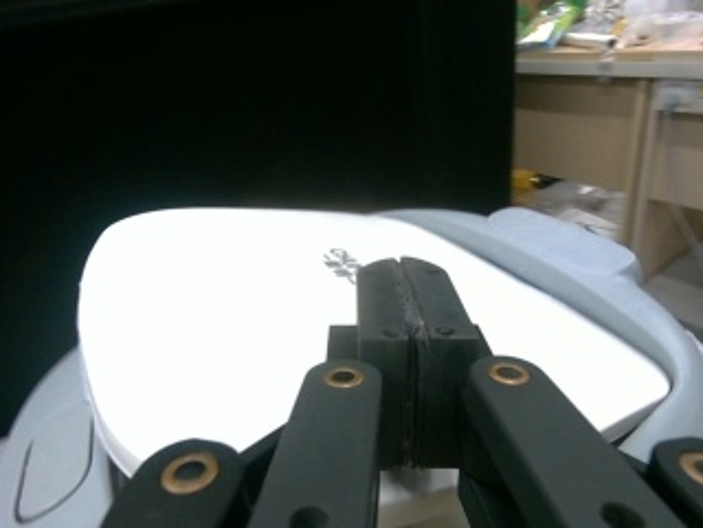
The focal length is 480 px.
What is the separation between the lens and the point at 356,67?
41.46 inches

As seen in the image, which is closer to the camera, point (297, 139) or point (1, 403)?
point (1, 403)

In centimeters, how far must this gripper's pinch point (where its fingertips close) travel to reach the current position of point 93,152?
85.5

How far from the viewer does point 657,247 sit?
1.56 meters

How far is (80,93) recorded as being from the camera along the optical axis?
2.521ft

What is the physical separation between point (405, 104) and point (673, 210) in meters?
0.97

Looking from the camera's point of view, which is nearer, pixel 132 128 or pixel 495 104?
pixel 132 128

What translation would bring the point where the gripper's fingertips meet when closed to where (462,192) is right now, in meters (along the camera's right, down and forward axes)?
(0.290, -0.199, 1.176)

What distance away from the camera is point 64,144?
78.1 cm

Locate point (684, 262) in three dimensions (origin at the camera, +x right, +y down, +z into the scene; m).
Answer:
(1.156, -0.004, 1.644)

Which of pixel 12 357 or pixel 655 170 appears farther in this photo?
pixel 655 170

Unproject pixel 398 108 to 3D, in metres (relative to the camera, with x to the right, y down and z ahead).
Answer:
(0.110, -0.360, 1.108)

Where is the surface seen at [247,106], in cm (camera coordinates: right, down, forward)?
(-20.9, -31.4, 95.4)

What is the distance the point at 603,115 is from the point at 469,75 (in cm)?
52.6

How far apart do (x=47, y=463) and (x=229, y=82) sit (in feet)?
2.92

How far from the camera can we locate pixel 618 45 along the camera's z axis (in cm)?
133.3

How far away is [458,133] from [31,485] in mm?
1237

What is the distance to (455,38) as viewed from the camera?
1.13m

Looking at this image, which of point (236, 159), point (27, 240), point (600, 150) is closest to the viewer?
point (27, 240)

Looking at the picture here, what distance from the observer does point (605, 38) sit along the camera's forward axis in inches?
53.26

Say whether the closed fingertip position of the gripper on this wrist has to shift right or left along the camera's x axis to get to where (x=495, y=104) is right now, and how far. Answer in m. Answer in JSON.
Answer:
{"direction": "right", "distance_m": 0.365}

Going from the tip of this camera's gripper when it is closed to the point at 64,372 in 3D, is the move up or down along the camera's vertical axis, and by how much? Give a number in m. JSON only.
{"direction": "down", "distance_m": 0.035}

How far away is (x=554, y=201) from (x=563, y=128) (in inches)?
20.97

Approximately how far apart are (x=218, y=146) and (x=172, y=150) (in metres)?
0.09

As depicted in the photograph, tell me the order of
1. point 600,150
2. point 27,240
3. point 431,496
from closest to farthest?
point 431,496 → point 27,240 → point 600,150

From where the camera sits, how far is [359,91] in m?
1.07

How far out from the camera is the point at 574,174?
5.264 feet
